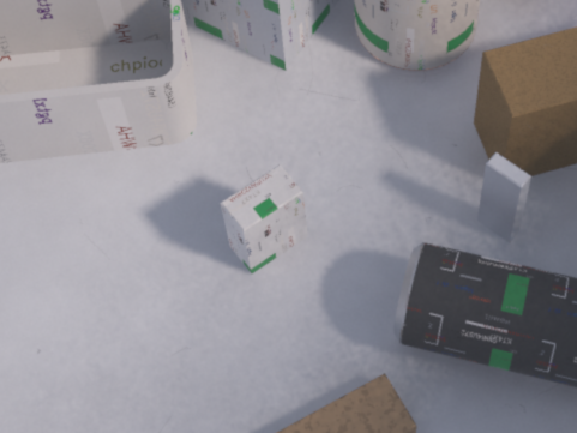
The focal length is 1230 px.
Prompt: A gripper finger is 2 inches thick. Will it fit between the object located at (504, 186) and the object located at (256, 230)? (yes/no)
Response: yes

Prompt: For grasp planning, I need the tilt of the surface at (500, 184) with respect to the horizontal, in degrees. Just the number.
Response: 90

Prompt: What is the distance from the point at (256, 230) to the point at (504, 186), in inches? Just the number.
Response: 5

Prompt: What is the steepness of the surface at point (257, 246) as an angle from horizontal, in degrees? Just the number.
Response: 90

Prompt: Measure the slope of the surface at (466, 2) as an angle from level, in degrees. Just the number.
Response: 90

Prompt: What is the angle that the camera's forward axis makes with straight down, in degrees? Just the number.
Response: 28

